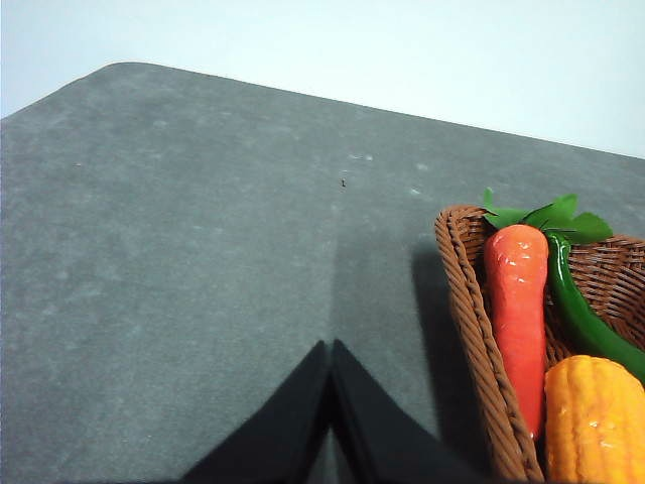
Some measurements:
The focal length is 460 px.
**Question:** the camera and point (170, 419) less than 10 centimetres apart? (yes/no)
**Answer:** no

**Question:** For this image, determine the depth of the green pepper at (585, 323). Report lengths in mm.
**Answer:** Its depth is about 297 millimetres.

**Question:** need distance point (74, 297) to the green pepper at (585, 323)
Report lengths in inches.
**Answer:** I'd say 12.7 inches.

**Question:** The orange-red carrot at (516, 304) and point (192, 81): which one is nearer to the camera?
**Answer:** The orange-red carrot at (516, 304).

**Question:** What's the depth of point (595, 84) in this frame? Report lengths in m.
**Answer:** Depth: 0.701 metres.

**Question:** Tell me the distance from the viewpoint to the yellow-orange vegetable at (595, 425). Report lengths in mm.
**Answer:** About 202 millimetres.

